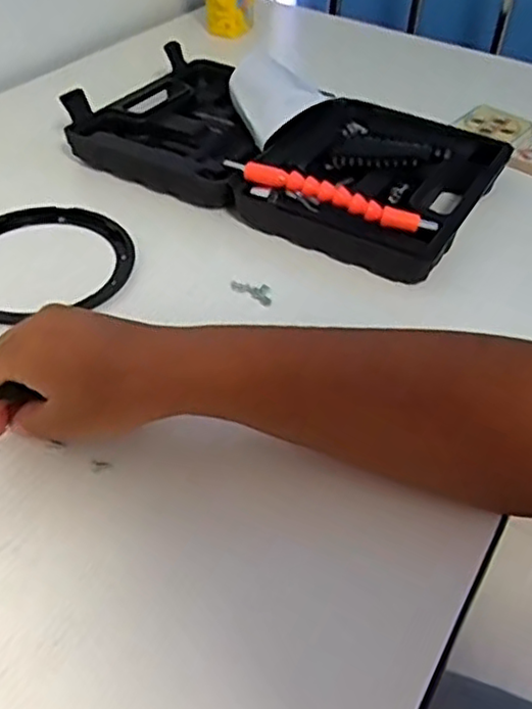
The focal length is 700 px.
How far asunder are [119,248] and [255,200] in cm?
11.1

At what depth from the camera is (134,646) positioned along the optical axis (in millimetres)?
316

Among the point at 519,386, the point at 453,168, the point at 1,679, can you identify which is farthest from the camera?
the point at 453,168

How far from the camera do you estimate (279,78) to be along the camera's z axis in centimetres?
65.7

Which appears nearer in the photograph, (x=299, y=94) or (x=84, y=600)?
(x=84, y=600)

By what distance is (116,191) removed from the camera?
23.68 inches

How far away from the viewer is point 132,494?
0.371 m

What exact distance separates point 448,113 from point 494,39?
0.320 m

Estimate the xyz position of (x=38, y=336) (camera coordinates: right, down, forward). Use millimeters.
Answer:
(-110, -9, 336)

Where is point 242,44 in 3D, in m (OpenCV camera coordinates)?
(-0.031, -0.405, 0.902)

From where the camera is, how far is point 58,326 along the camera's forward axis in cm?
34.3

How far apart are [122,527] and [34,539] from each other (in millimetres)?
43

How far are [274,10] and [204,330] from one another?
881 mm

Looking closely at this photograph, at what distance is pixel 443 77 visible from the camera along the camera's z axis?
3.155ft

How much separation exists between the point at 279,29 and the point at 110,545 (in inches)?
38.33

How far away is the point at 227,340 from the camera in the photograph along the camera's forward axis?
0.346 metres

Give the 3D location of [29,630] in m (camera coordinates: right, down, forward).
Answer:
(-0.107, 0.125, 0.320)

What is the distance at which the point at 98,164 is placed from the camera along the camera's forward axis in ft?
1.986

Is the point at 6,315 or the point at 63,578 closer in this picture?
the point at 63,578

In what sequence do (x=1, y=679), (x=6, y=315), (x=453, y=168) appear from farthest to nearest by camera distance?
1. (x=453, y=168)
2. (x=6, y=315)
3. (x=1, y=679)

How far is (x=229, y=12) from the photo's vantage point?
86.4 cm

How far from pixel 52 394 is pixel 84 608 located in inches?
4.00
